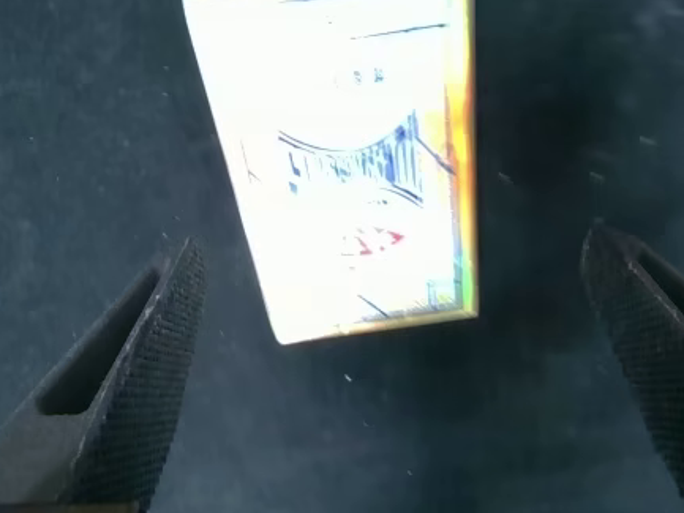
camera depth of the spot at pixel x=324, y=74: 11.9 cm
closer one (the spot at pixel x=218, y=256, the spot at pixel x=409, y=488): The spot at pixel x=218, y=256
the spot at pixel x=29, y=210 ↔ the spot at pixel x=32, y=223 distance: 0.4 cm
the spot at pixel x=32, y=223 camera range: 15.2 cm
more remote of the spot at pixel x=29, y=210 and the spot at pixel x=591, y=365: The spot at pixel x=591, y=365
